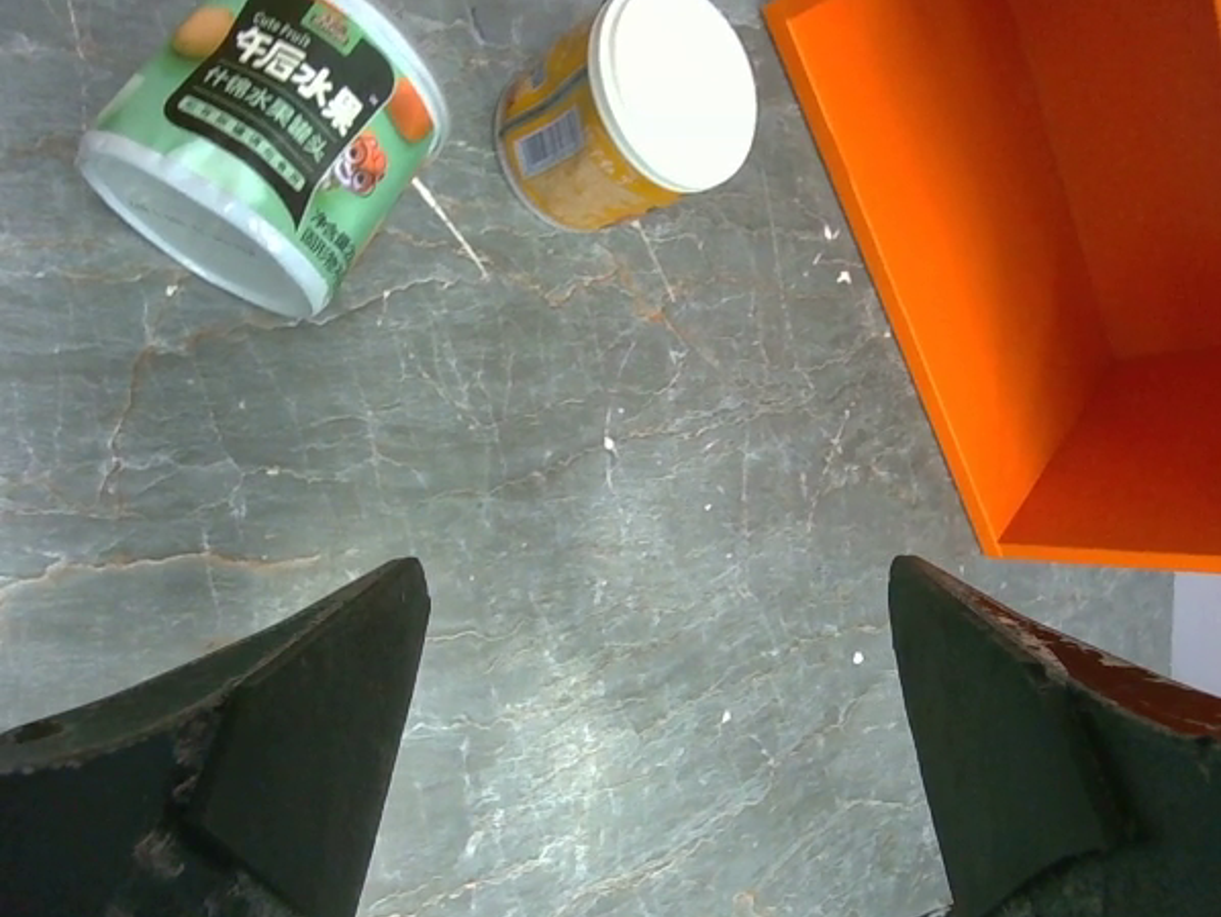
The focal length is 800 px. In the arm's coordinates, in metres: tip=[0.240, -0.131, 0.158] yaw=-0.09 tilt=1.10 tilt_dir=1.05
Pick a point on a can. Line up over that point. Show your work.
Can: at (260, 148)
Spot straight below the gripper: (374, 549)
Offset right in the image ≈ -0.053 m
Offset up in the image ≈ 0.097 m
Image right, in the arm's axes = (cos(yaw), sin(yaw)) = (cos(-0.09), sin(-0.09)) = (0.996, -0.090)
Image up, in the arm's axes = (-sin(yaw), cos(yaw)) = (0.090, 0.996)
Move = offset right · image right + offset up · image up = -0.053 · (0.996, -0.090) + 0.097 · (0.090, 0.996) = (-0.044, 0.101) m
Goal = tip + move = (0.240, -0.131) + (-0.044, 0.101) = (0.196, -0.030) m
Length of the move = √((-0.044)² + 0.101²) = 0.110 m
Lined up to begin with (within 0.02 m)? 0.110 ≥ 0.02, so no
